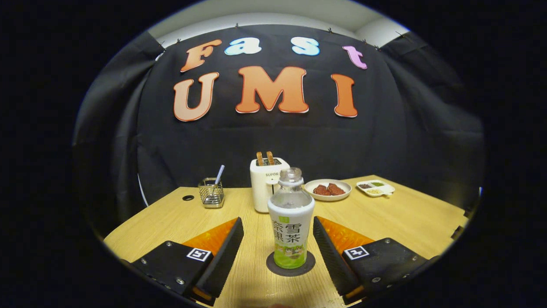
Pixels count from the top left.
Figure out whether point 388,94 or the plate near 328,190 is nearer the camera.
the plate near 328,190
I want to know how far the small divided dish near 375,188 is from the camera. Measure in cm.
44.4 cm
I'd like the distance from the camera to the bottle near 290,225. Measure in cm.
12.9 cm
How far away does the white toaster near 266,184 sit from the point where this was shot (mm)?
362 mm
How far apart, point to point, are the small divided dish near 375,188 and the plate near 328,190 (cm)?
20.5 cm
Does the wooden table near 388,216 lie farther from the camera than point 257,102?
no
